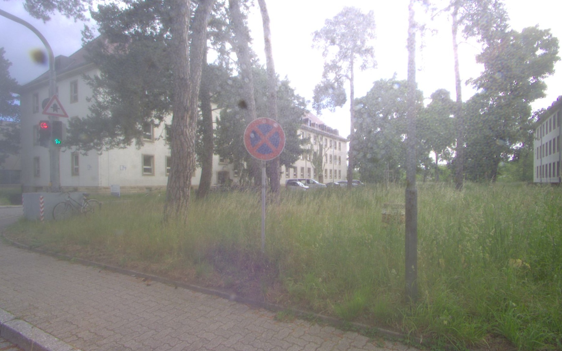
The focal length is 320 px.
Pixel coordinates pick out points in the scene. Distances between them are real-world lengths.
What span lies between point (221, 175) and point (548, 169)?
175 feet

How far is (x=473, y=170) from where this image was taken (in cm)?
4413

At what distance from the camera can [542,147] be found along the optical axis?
57175 mm

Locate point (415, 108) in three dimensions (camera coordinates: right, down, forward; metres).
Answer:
(1.28, -0.61, 3.05)

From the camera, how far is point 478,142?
42.2m

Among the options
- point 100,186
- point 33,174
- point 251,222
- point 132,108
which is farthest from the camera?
point 33,174

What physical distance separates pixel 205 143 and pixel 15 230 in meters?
8.37

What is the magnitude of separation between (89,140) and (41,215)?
762 centimetres

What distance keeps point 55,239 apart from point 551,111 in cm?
6280

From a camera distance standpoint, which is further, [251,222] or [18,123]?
[18,123]

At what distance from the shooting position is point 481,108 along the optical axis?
4296 centimetres

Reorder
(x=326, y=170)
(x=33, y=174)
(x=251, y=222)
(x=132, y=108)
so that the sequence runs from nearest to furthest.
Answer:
(x=251, y=222), (x=132, y=108), (x=33, y=174), (x=326, y=170)

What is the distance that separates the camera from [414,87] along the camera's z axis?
305 centimetres

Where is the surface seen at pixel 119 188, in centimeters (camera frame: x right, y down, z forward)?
(-1421, 107, 2774)

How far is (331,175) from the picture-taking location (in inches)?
3040

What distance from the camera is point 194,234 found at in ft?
17.5

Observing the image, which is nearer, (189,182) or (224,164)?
(189,182)

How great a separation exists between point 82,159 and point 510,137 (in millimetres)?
50363

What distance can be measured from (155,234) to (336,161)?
76.1m

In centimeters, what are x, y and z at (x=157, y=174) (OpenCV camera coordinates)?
(-1358, -11, 3471)

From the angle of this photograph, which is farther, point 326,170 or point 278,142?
point 326,170

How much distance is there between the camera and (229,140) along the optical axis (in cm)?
3247

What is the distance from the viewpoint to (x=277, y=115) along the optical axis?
1295cm
